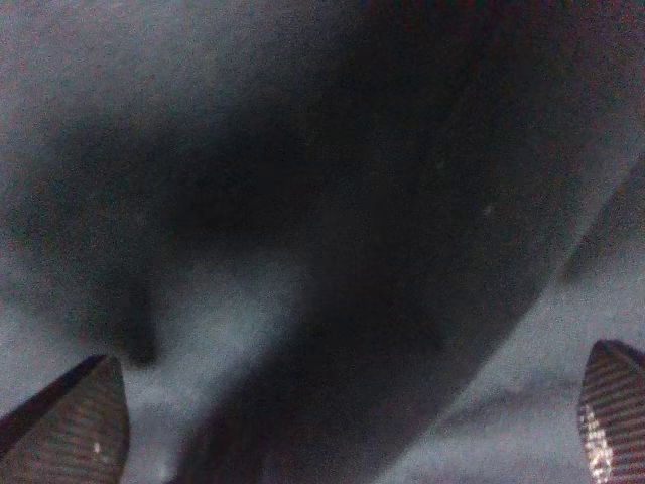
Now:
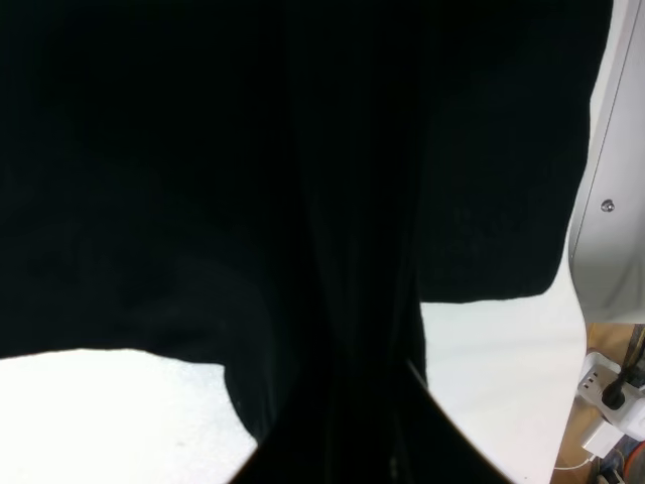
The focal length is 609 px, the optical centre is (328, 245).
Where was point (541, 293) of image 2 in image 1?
out of view
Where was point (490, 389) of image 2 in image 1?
out of view
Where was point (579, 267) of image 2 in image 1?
out of view
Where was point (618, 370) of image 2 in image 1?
out of view
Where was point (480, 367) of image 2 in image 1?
out of view
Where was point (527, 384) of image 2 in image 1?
out of view
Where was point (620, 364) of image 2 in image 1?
out of view
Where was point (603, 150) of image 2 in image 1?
out of view
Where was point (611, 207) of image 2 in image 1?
out of view
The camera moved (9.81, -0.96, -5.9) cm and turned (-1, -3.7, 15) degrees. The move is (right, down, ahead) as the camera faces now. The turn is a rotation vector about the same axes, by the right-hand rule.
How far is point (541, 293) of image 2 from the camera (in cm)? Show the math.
Match in image 1: out of view, so can't triangulate
Estimated depth ≈ 25.6 cm
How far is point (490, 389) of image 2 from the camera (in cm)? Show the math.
Match in image 1: out of view, so can't triangulate
Estimated depth ≈ 26.9 cm
